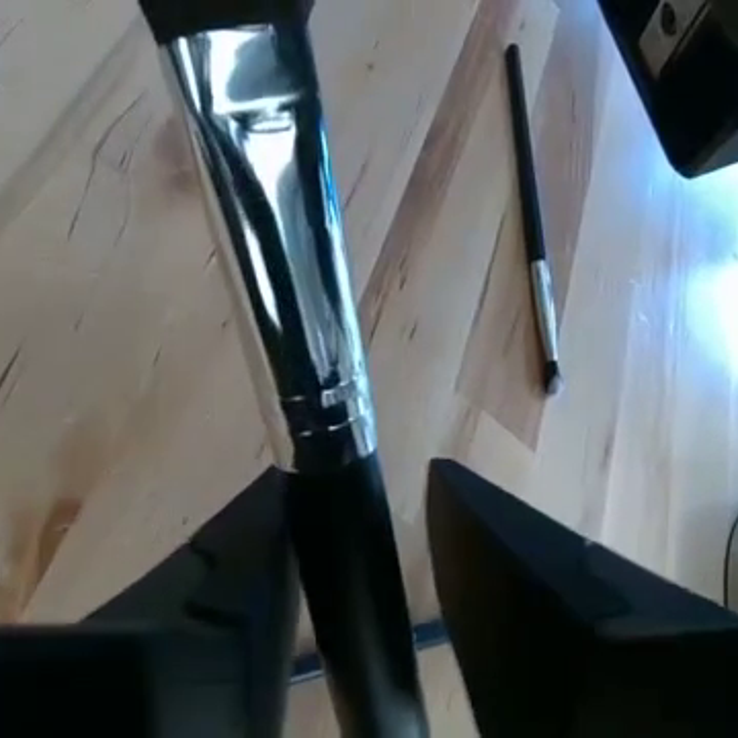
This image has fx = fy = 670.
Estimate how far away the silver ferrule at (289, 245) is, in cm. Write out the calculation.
True size ~ 1.2 cm
Edges: (223, 262), (341, 232)
Size in pixels = sqrt((341 - 223)**2 + (262 - 232)**2) = 122 px
Distance from the camera = focal length * true size / size in pixels = 670 * 1.2 / 122 = 6.6 cm
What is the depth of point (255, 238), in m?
0.064
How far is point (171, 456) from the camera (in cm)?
15.3
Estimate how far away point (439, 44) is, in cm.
26.1
